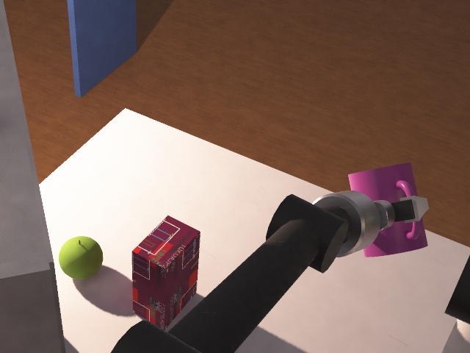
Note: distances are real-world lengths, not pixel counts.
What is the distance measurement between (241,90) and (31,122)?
93.6cm

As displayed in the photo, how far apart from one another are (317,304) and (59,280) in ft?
1.495

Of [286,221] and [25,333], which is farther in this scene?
[286,221]

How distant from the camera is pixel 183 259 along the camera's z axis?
3.839ft

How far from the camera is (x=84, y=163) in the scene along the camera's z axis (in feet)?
4.973

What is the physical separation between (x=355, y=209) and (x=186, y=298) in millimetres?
548

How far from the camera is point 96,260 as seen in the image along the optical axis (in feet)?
4.137

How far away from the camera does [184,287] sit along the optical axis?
1.227 meters

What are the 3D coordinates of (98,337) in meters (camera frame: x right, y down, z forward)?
(-0.224, 0.265, 1.205)

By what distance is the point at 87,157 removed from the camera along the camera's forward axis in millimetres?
1530

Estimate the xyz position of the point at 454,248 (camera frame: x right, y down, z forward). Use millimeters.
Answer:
(425, 138, 1420)

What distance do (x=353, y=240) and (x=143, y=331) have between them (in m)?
0.361

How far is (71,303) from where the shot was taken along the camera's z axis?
1.252m

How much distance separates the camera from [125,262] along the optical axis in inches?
52.31

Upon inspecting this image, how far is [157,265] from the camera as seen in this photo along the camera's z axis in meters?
1.126

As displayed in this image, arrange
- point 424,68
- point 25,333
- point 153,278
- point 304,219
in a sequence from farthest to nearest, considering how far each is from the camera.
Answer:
1. point 424,68
2. point 153,278
3. point 304,219
4. point 25,333

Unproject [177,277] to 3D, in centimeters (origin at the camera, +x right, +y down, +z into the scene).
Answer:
(-9.2, 16.2, 117.8)

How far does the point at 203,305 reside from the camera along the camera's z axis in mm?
540

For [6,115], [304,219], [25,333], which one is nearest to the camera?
[25,333]

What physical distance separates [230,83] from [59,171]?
1.941 metres

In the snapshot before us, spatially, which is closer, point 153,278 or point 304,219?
point 304,219

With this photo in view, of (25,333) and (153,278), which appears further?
(153,278)

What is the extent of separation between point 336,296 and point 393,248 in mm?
388
